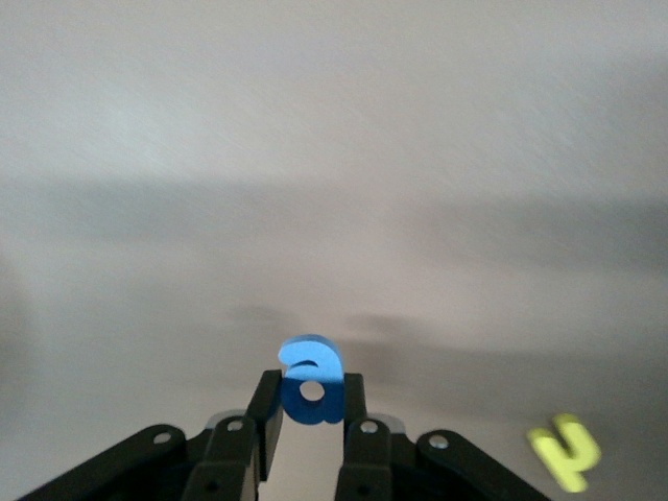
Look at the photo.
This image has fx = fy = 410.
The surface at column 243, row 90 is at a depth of 0.187 metres.
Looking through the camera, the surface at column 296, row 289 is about 0.201 metres away.
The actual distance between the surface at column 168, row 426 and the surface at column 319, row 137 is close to 0.132 metres.
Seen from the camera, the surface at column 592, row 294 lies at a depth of 0.184 metres.
